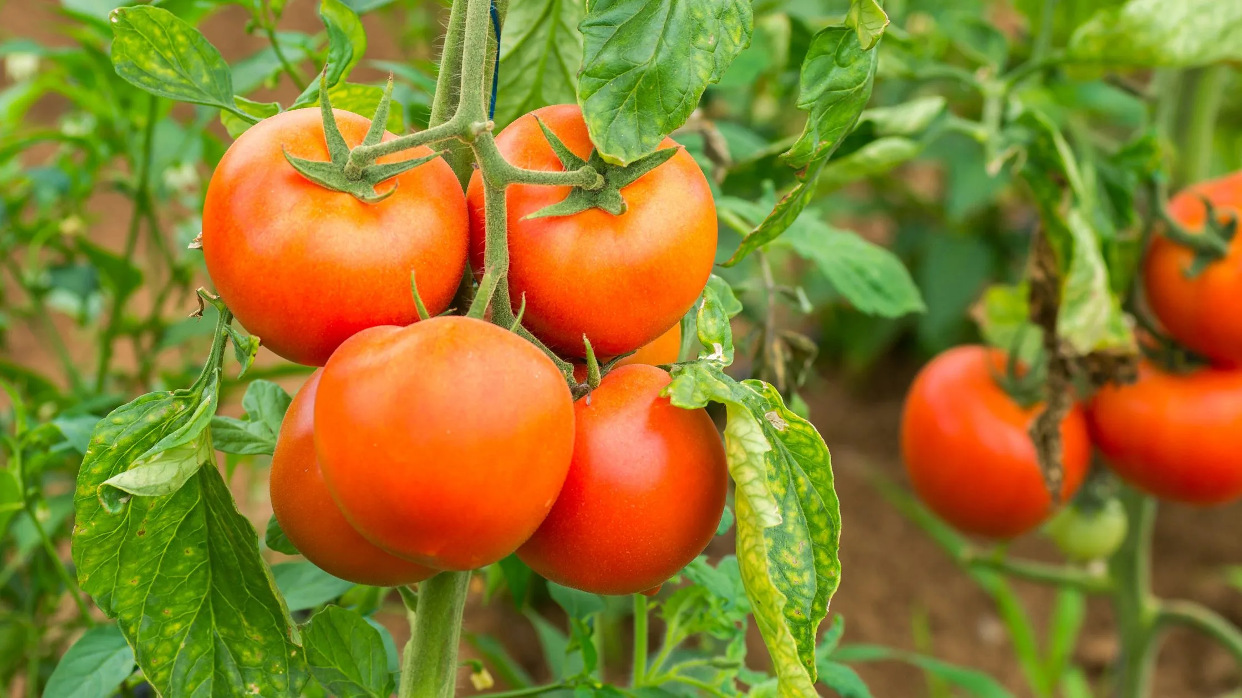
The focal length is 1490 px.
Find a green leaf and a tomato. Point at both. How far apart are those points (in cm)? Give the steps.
Green leaf: pixel (777, 514), depth ≈ 40.2 cm
Tomato: pixel (327, 239), depth ≈ 39.4 cm
Difference across the image ≈ 14.1 cm
Depth difference = 40.2 − 39.4 = 0.8 cm
Straight-line distance = √(difference across the image² + depth difference²) = √(14.1² + 0.8²) = 14.1 cm
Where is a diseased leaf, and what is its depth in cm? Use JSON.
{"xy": [180, 566], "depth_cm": 43.0}
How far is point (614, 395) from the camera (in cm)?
42.3
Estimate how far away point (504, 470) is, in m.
0.381
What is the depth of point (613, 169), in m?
0.410
